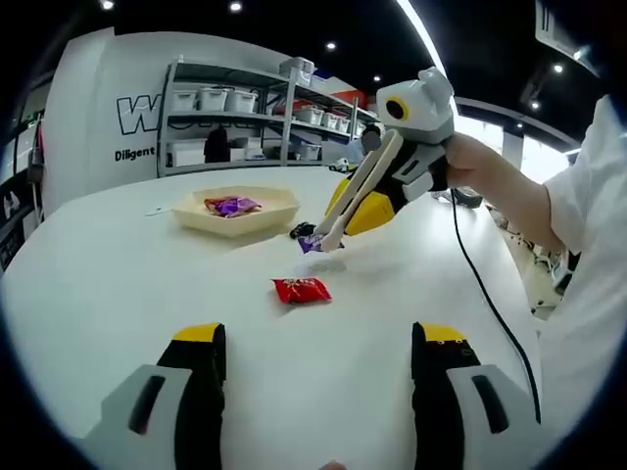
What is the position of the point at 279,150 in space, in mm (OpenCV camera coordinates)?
(-561, -1237, 2778)

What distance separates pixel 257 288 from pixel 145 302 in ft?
0.35

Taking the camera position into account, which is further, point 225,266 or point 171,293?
point 225,266

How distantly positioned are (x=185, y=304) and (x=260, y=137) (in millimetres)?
3097

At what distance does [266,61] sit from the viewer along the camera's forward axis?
2.19 m

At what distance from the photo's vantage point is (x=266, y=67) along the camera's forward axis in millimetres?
2241

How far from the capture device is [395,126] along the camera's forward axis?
6.46 inches

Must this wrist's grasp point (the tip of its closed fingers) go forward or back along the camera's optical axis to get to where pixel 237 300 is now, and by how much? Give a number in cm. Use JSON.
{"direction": "forward", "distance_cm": 3.0}

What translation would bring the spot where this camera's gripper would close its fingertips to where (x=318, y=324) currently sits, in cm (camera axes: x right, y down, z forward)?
(0.3, 1.4, 1.8)

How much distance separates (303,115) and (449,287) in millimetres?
3152

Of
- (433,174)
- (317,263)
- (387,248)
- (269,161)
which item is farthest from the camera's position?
(269,161)

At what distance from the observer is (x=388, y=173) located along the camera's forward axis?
179 millimetres

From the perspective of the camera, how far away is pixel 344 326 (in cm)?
14.2

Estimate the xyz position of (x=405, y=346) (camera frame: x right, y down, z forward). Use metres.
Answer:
(0.062, 0.079, 0.125)

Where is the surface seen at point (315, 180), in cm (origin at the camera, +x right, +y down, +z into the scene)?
(-1.1, -22.0, 80.2)

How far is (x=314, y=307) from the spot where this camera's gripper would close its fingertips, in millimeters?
36

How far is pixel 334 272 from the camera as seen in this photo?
0.21 metres

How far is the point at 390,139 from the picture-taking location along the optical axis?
174 millimetres

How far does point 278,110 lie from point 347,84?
2086 mm

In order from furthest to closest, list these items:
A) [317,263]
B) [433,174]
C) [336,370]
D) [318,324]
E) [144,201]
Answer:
[144,201]
[317,263]
[433,174]
[318,324]
[336,370]

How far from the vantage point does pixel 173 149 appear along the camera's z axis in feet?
5.10

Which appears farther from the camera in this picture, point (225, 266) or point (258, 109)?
point (258, 109)

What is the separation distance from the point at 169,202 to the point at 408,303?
0.50 m

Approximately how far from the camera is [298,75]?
7.091ft

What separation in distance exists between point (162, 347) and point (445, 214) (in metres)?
0.66

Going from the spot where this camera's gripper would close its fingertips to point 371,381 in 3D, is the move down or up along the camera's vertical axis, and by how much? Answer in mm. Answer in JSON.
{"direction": "down", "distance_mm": 36}

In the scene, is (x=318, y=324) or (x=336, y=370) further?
(x=318, y=324)
